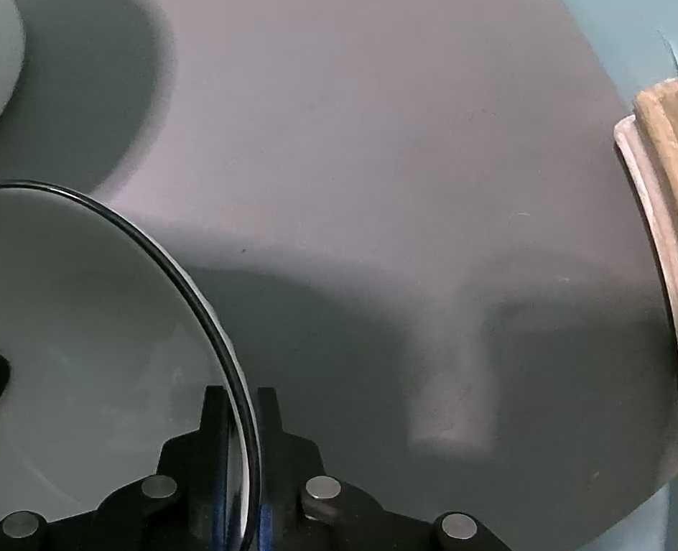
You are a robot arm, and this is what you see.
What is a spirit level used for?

It is used to check whether a surface is perfectly horizontal or vertical.

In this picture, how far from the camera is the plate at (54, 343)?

12 cm

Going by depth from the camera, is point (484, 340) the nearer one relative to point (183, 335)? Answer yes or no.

no

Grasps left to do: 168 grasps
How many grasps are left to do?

168 grasps

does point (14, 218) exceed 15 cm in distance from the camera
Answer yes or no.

no

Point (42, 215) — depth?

9 cm

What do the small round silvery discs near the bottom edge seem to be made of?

They seem to be made of metal.

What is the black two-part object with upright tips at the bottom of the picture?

It is a robotic or hand-held gripper.

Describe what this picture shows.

A black gripper holds the dark rim of a round, pale object over a grey surface with soft shadows, with part of a white rounded object at the upper left and a tan and pinkish object at the right edge.

